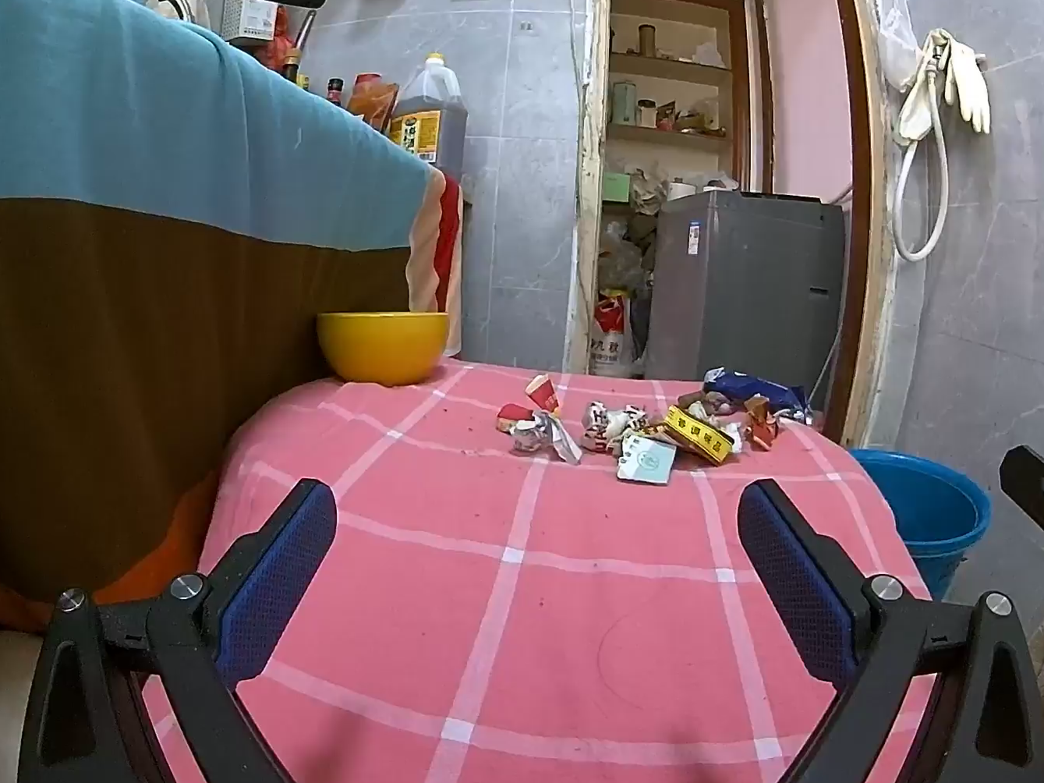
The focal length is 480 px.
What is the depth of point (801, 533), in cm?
8.3
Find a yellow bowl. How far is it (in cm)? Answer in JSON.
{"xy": [388, 350], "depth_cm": 41.3}
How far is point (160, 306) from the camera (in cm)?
18.5
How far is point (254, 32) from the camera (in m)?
0.691
